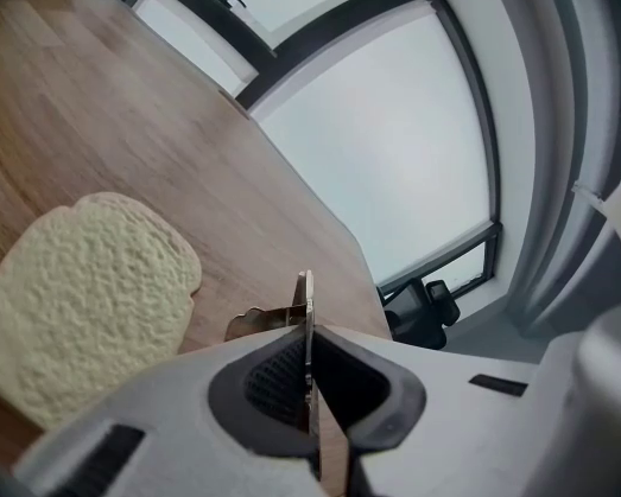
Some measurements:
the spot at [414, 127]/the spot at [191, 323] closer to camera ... The spot at [191, 323].
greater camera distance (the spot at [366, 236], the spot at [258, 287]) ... The spot at [366, 236].
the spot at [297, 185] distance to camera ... 0.467 m.
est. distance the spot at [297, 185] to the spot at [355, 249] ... 0.330 m.
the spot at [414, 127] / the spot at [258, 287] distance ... 1.053 m.
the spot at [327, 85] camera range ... 0.622 m.
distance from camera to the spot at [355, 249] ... 0.658 m.
